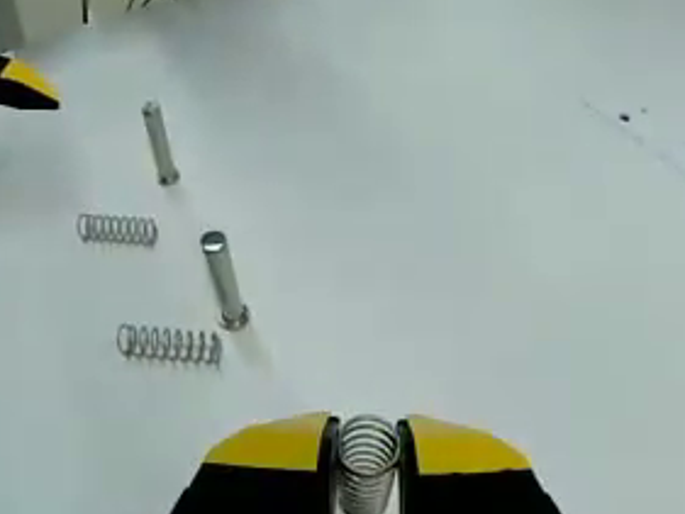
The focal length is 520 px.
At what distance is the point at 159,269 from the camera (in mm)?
283

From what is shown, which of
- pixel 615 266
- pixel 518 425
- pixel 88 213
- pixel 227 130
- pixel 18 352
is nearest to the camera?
pixel 518 425

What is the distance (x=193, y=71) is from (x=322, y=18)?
0.169 meters

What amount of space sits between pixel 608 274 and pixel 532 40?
329 mm

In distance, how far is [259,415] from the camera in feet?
0.740

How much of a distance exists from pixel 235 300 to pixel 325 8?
0.424 meters

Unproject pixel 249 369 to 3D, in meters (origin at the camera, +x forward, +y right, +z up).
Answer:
(0.242, -0.044, -0.054)

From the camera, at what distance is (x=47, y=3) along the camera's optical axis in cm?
277.2

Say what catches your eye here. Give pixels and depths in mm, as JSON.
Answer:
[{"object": "spring", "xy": [364, 476], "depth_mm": 113}]

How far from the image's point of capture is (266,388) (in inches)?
9.25

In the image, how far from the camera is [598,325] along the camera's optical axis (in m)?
0.254

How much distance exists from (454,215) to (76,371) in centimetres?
23.5

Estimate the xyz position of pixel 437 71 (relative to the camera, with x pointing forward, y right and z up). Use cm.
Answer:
(43.7, 8.6, 16.6)

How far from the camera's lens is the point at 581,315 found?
25.9 cm

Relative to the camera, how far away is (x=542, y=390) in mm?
231

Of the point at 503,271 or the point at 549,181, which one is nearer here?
the point at 503,271

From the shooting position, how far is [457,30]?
50.3cm

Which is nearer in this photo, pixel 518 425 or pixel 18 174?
pixel 518 425
